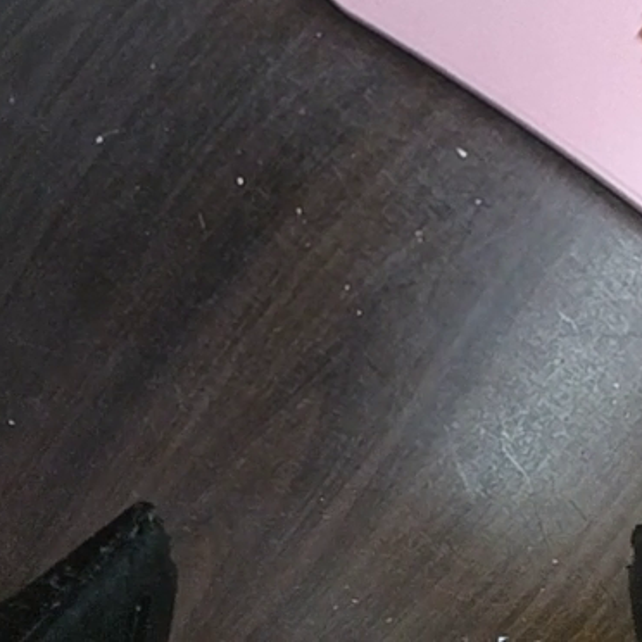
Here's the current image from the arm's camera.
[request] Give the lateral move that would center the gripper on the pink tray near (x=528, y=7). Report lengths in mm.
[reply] right by 56 millimeters
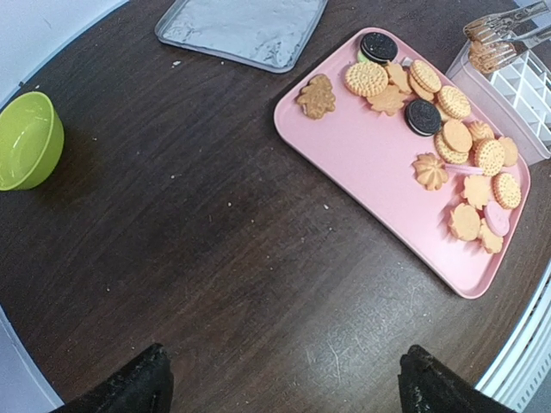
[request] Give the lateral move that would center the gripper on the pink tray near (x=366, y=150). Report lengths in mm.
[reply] right by 83 millimeters
